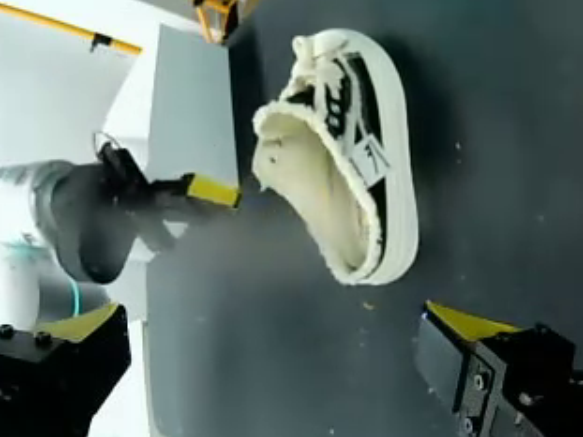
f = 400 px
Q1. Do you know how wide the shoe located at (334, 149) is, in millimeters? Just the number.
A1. 138

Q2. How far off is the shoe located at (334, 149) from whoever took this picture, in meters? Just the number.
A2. 0.29

